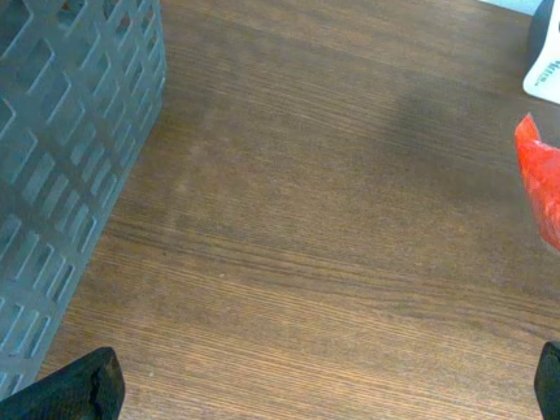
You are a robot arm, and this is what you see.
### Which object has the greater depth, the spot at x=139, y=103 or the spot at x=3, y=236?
spot at x=139, y=103

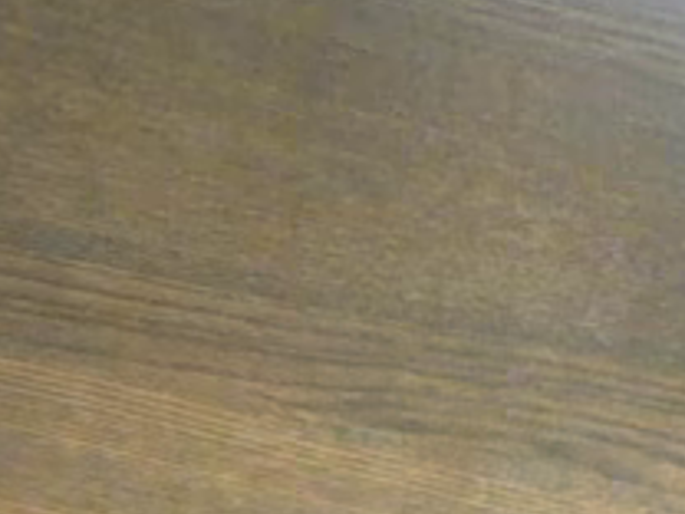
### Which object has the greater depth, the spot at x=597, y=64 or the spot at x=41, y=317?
spot at x=597, y=64

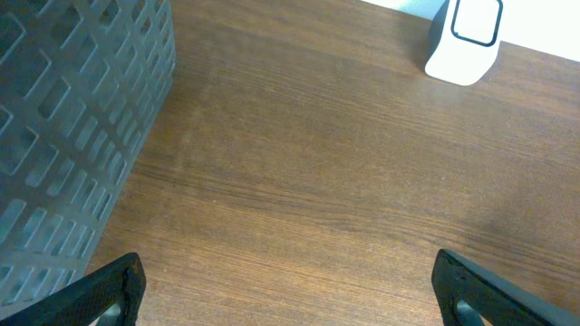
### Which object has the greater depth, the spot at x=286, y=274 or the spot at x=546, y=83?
spot at x=546, y=83

